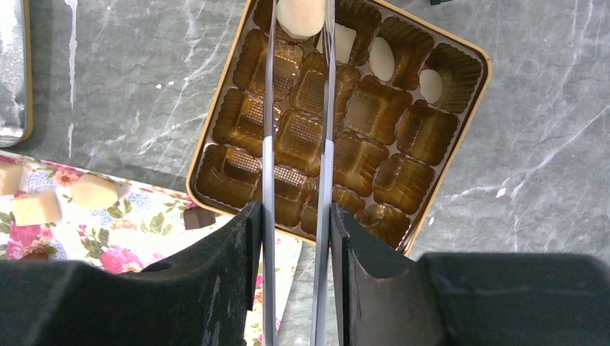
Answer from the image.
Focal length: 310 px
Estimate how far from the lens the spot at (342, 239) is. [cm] 9.9 centimeters
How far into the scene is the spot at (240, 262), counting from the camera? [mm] 99 millimeters
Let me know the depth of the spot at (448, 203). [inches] 12.1 inches
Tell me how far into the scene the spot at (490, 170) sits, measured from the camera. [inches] 12.0 inches
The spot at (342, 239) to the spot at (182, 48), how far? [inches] 9.2 inches
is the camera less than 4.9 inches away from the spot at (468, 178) No
